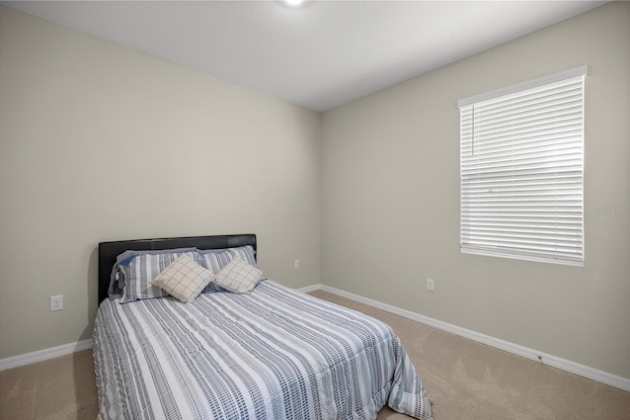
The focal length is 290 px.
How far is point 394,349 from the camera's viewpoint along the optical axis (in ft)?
5.98

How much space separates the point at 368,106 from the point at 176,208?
2604mm

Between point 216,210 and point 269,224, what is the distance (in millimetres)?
740

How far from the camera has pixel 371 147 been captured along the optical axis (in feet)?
12.0

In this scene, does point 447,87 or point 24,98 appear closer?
point 24,98

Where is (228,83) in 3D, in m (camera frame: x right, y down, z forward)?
(-1.01, -1.48, 3.36)

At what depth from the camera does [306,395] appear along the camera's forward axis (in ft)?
4.39

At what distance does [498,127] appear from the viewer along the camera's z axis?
2.58 meters

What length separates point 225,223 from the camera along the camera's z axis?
133 inches

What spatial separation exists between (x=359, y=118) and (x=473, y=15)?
1.76 meters

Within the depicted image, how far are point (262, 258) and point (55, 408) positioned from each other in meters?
2.24

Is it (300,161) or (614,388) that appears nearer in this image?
(614,388)

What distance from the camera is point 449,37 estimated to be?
7.99 ft

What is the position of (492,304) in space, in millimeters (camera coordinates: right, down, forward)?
(1619, 867, 2617)

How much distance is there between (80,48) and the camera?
96.2 inches

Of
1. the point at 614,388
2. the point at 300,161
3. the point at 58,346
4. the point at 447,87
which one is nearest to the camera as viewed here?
the point at 614,388

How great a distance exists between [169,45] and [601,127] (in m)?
3.56

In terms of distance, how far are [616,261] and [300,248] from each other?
3.16 m

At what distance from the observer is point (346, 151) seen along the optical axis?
399cm

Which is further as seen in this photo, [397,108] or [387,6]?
[397,108]

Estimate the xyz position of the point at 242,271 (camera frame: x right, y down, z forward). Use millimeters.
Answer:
(-689, 583, 2724)

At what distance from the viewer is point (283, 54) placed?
8.99 feet

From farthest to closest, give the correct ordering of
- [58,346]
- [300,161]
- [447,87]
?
[300,161]
[447,87]
[58,346]
